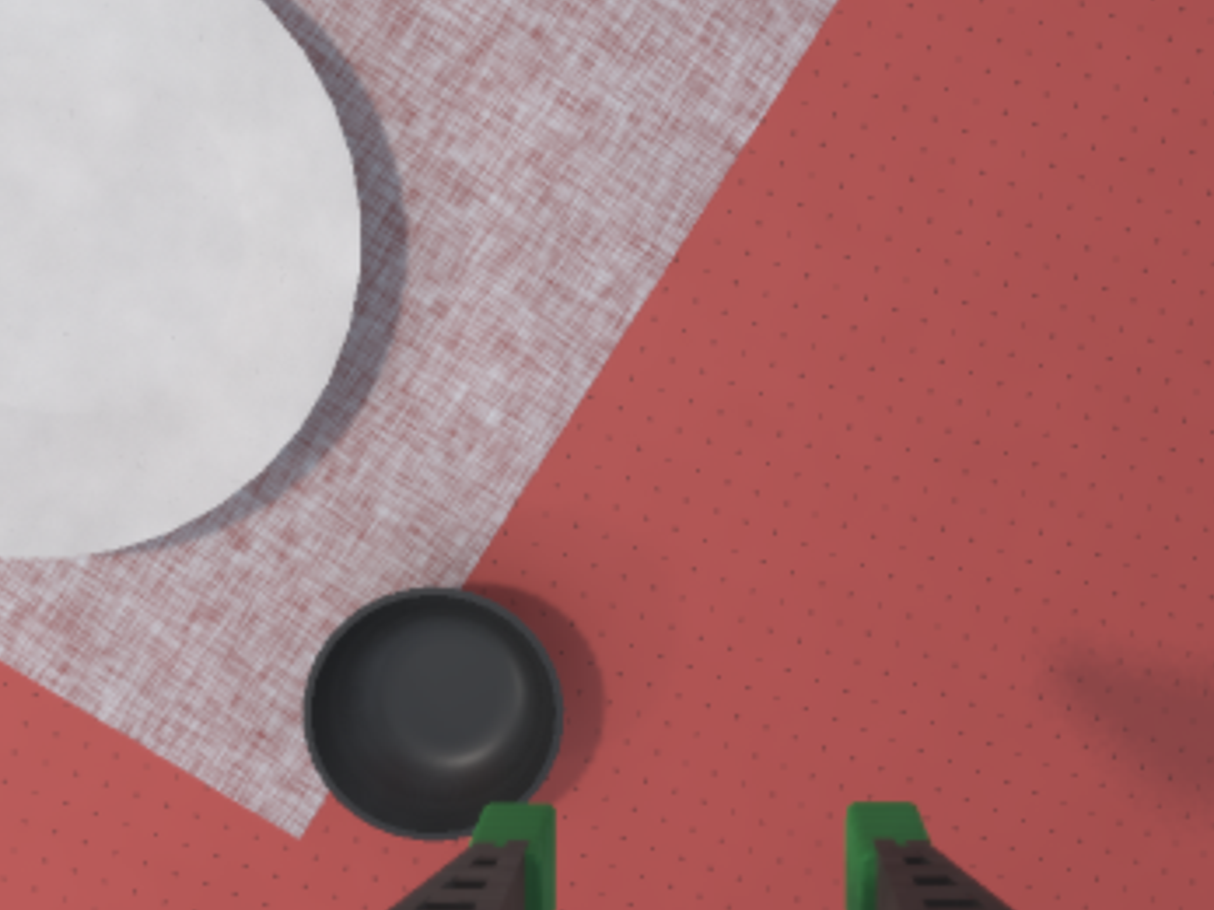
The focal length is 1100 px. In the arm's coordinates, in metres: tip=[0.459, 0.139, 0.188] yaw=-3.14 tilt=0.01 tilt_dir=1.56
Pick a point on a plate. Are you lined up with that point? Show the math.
Plate: pixel (75, 229)
Going straight down, the gripper lands at: (704, 502)
Gap right in the image ≈ -0.228 m
Gap up in the image ≈ 0.100 m
Image right, in the arm's axes = (cos(yaw), sin(yaw)) = (cos(-3.14), sin(-3.14)) = (-1.000, -0.002)
Image up, in the arm's axes = (-sin(yaw), cos(yaw)) = (0.002, -1.000)
Move = gap right · image right + gap up · image up = -0.228 · (-1.000, -0.002) + 0.100 · (0.002, -1.000) = (0.228, -0.100) m
Target = tip + move = (0.459, 0.139) + (0.228, -0.100) = (0.687, 0.039) m
Distance to move = √(0.228² + (-0.100)²) = 0.249 m
Lined up (within 0.02 m)? 0.249 ≥ 0.02, so no
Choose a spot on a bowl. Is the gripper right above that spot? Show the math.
Bowl: pixel (432, 712)
Going straight down, the gripper lands at: (704, 502)
Gap right in the image ≈ -0.100 m
Gap up in the image ≈ -0.078 m
Image right, in the arm's axes = (cos(yaw), sin(yaw)) = (cos(-3.14), sin(-3.14)) = (-1.000, -0.002)
Image up, in the arm's axes = (-sin(yaw), cos(yaw)) = (0.002, -1.000)
Move = gap right · image right + gap up · image up = -0.100 · (-1.000, -0.002) + (-0.078) · (0.002, -1.000) = (0.100, 0.078) m
Target = tip + move = (0.459, 0.139) + (0.100, 0.078) = (0.559, 0.217) m
Distance to move = √(0.100² + 0.078²) = 0.127 m
Lined up (within 0.02 m)? 0.127 ≥ 0.02, so no
